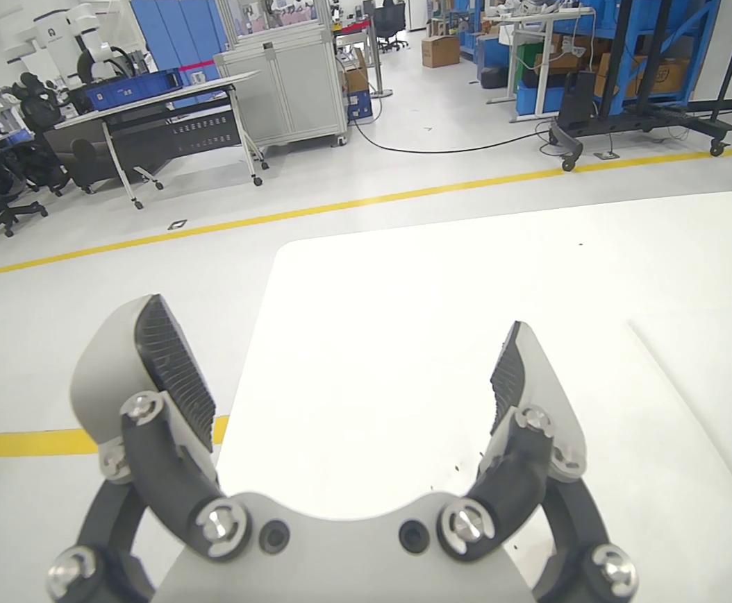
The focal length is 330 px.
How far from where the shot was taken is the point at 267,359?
14.43 inches

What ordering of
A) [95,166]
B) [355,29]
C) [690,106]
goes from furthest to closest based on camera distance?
[355,29]
[95,166]
[690,106]

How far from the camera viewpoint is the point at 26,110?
276.0 centimetres

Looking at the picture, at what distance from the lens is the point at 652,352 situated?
1.011ft

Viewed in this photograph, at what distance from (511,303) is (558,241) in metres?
0.135

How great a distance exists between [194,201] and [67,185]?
236.0 centimetres

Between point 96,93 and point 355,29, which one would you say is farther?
point 355,29

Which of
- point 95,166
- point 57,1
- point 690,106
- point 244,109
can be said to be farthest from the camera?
point 57,1

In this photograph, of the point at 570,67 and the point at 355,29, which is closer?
the point at 570,67

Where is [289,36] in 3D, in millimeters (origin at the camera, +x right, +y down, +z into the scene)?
(-568, -1969, 2401)

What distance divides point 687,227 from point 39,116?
4488 millimetres

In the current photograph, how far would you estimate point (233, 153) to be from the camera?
317.0cm

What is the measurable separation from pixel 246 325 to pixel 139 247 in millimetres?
1287

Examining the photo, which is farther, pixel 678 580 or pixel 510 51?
pixel 510 51

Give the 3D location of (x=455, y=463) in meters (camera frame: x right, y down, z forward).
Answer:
(0.073, 0.131, 0.267)

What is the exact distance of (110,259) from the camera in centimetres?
207.5

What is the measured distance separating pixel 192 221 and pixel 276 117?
1189 millimetres

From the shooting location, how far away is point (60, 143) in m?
2.797

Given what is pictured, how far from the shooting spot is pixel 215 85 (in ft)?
7.453

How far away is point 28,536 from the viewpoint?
882 millimetres

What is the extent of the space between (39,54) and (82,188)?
4.971 feet

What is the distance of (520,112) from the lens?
2.629 meters

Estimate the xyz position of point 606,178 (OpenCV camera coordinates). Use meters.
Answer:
(1.325, -0.676, 1.833)
